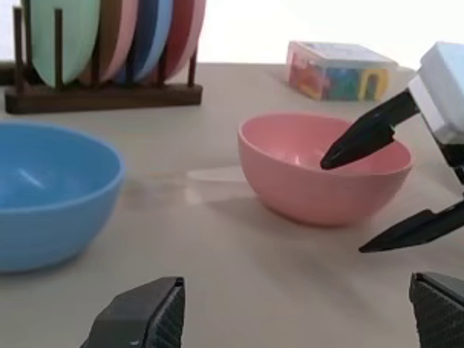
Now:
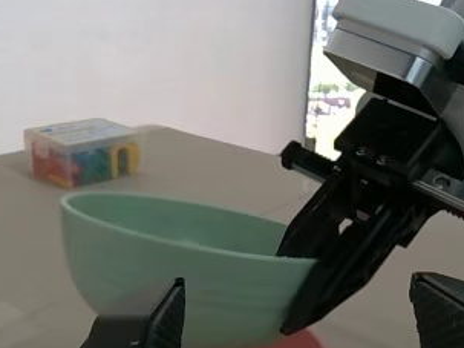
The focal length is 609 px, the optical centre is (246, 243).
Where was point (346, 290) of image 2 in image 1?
moved
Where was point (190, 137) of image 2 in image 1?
hidden
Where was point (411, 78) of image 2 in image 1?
moved
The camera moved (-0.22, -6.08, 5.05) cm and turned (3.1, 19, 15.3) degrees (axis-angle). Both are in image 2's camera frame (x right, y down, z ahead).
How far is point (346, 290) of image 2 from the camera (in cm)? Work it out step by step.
In image 1: it moved, so can't triangulate
Depth: about 25.9 cm
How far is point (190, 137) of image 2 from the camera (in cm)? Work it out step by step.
In image 1: hidden, so can't triangulate
Depth: about 92.9 cm
